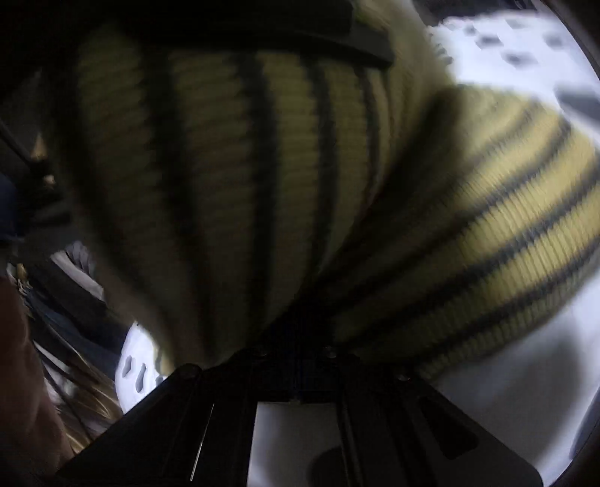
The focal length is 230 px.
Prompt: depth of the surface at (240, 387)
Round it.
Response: 7 centimetres

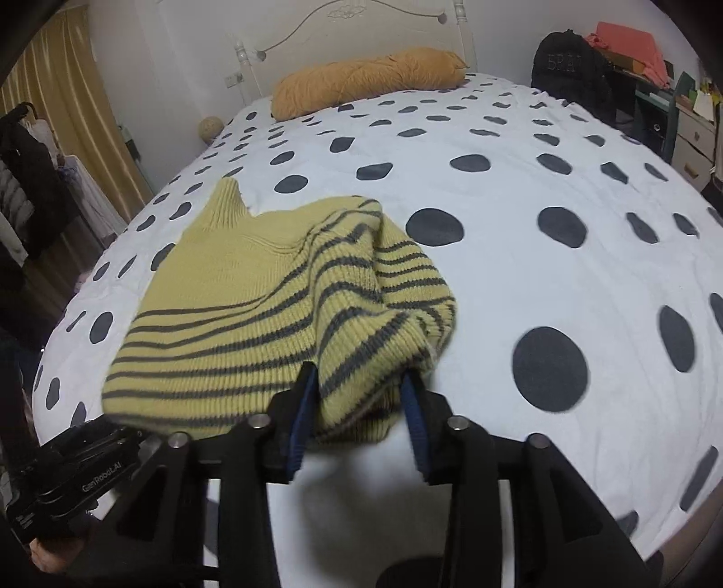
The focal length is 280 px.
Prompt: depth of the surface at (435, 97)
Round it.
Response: 77 centimetres

